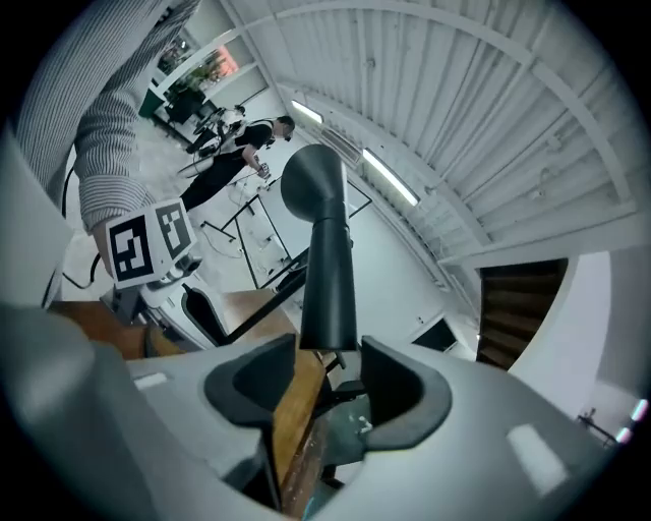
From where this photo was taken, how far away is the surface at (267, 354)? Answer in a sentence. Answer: That's 0.2 feet.
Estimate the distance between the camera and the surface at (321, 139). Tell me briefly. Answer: Close to 10.9 feet.
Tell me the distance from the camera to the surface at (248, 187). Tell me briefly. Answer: Roughly 12.4 feet.
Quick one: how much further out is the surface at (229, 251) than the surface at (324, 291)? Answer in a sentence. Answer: The gap is 6.3 feet.
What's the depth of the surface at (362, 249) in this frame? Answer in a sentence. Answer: The camera is 11.0 feet from the surface at (362, 249).
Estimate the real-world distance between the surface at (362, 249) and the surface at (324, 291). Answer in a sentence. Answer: My estimate is 11.0 feet.
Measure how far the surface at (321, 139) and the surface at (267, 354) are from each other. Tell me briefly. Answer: Around 14.5 feet, point to point.
